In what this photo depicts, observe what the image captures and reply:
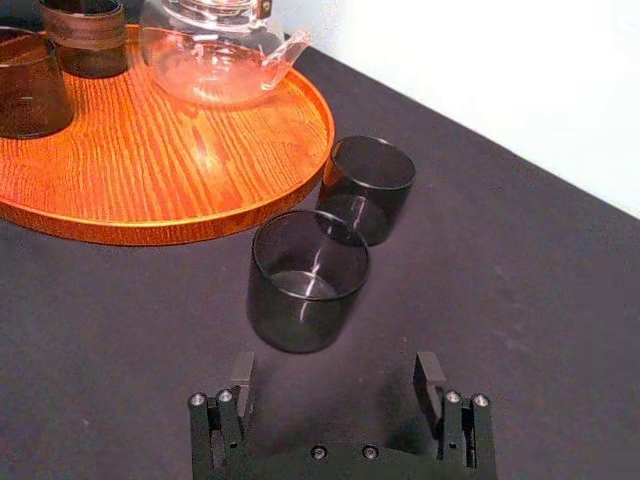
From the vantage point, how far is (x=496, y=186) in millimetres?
400

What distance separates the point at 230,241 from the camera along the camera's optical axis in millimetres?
282

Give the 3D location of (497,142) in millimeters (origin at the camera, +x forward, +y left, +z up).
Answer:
(476, -213, 126)

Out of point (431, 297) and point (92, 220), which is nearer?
point (92, 220)

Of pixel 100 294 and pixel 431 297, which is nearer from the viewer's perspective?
pixel 100 294

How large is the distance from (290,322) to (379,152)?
0.170 m

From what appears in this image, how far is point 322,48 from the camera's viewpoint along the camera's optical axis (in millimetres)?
561

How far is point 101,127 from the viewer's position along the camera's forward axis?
0.339 metres

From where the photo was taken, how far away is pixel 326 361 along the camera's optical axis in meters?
0.232

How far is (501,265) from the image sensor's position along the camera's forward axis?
1.047 ft

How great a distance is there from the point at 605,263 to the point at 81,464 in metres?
0.407

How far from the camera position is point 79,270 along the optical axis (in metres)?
0.242

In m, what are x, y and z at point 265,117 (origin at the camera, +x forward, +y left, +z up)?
(0.399, 0.058, 0.131)

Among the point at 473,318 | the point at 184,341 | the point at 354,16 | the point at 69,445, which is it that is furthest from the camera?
the point at 354,16

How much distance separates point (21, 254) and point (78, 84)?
217 mm

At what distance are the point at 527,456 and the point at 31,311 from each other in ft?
0.943

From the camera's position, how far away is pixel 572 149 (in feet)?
1.412

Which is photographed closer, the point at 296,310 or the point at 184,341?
the point at 296,310

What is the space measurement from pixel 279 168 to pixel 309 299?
183 mm

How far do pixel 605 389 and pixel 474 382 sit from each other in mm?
93

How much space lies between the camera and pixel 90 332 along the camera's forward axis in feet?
0.711

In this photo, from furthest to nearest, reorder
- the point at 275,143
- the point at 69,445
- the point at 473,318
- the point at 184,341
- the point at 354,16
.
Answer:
the point at 354,16, the point at 275,143, the point at 473,318, the point at 184,341, the point at 69,445

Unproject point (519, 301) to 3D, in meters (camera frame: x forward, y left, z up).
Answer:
(0.295, -0.149, -0.042)
